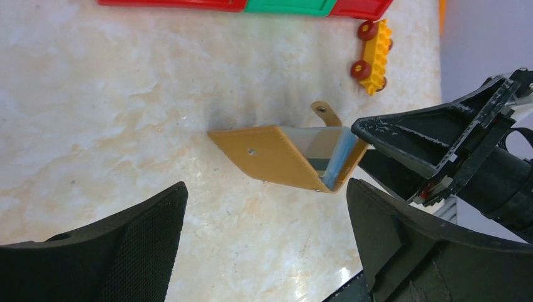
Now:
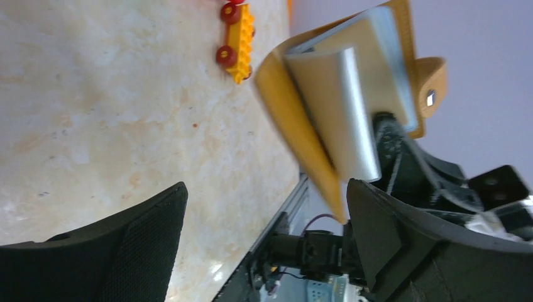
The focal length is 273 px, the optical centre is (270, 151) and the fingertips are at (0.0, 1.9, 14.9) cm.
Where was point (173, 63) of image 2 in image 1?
[311, 79]
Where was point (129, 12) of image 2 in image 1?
[279, 42]
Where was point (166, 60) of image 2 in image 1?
[306, 77]
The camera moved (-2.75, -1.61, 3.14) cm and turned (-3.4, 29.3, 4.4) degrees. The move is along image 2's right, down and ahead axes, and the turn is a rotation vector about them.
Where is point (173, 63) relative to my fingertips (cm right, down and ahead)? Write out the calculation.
In image 1: (311, 79)
Lens distortion: small, but the shift is too small to rely on once the turn is undone
Estimated depth: about 29.5 cm
Right of the camera: about -10.7 cm
Down from the camera: about -9.5 cm
From the fingertips = (right, down, depth) - fingertips = (-10.7, -9.5, 29.5) - (0.0, 1.9, 14.9) = (-10.7, -11.4, 14.6) cm
Is that point where the fingertips would close? no
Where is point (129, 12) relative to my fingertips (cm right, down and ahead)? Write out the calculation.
In image 1: (279, 42)
Lens distortion: small, but the shift is too small to rely on once the turn is undone
Estimated depth: about 24.2 cm
Right of the camera: about -12.8 cm
Down from the camera: about -12.4 cm
From the fingertips = (right, down, depth) - fingertips = (-12.8, -12.4, 24.2) - (0.0, 1.9, 14.9) = (-12.8, -14.3, 9.3) cm
Is that point where the fingertips would close? no
